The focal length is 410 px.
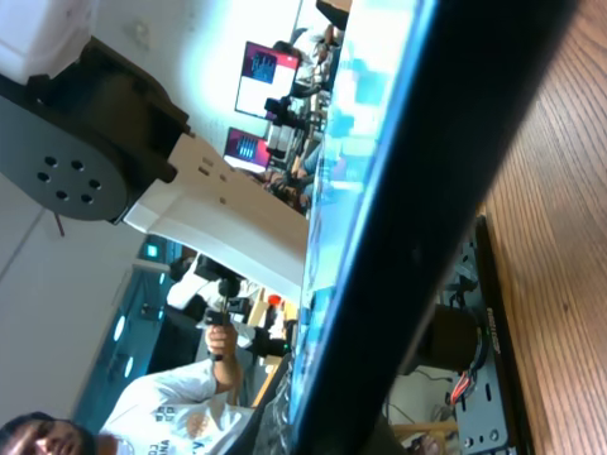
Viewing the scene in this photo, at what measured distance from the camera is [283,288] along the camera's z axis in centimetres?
30.8

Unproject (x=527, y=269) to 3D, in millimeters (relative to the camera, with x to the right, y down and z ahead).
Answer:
(218, 41, 384)

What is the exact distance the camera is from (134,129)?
0.24m

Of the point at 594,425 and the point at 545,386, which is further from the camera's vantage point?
the point at 545,386

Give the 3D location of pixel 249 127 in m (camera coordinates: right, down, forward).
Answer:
(-0.464, -0.884, 3.634)

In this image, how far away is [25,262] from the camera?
436.8 centimetres

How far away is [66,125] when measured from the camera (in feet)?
0.71

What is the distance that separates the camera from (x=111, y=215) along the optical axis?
0.821 feet

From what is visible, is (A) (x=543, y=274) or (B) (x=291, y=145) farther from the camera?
(B) (x=291, y=145)

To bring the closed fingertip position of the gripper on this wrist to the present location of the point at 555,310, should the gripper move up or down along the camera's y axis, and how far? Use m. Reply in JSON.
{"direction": "down", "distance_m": 0.037}

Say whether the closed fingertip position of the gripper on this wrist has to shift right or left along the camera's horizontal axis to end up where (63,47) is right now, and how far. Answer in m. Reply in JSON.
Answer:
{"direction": "left", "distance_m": 0.125}

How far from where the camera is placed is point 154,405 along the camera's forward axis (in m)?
1.42

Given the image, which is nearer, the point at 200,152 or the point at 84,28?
the point at 84,28

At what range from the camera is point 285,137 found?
9.423 ft

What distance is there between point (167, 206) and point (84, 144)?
60 mm

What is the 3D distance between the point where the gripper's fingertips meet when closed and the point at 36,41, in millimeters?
207

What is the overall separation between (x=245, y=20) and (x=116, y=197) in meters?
4.41

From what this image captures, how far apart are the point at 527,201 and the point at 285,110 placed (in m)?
2.49

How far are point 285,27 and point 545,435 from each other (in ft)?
14.60

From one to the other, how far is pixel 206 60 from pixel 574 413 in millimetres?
4398

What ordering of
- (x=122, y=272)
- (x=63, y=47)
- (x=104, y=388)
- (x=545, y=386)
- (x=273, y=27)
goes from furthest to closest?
(x=122, y=272) → (x=104, y=388) → (x=273, y=27) → (x=545, y=386) → (x=63, y=47)

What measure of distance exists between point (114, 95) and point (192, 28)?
14.302 feet

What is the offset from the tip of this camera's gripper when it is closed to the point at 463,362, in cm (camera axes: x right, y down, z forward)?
(14.4, 9.2, 28.0)

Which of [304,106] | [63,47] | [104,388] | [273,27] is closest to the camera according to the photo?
[63,47]

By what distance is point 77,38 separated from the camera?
219 mm

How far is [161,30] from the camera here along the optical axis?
13.286ft

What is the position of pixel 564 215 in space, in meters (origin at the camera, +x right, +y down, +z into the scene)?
(0.237, -0.011, 0.355)
